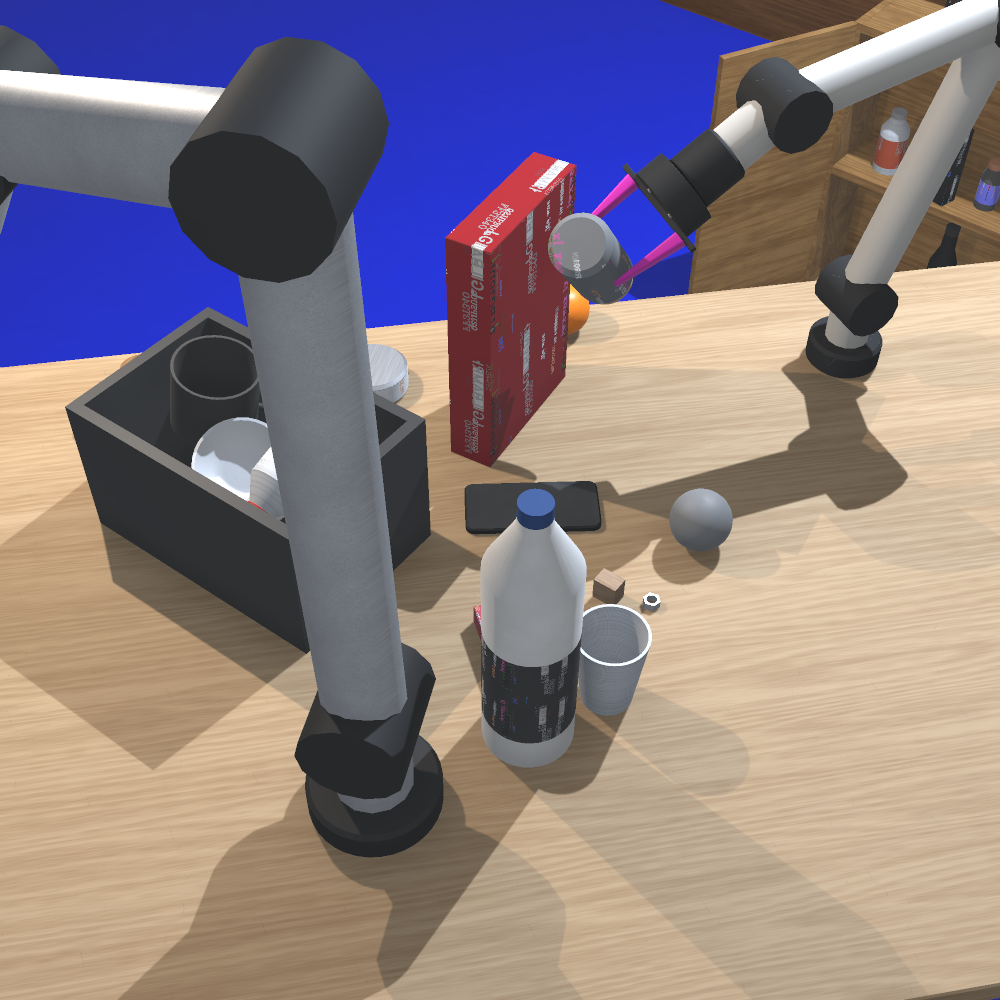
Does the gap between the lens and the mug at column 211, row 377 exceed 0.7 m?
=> Yes
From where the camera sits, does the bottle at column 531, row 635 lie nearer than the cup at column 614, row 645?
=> Yes
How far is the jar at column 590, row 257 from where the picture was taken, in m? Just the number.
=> 1.30
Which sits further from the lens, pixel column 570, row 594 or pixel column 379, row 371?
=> pixel column 379, row 371
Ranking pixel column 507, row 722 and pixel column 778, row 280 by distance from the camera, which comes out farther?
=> pixel column 778, row 280
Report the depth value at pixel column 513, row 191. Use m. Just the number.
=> 1.39
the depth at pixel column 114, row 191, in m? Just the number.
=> 0.81
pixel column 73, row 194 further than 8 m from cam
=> No
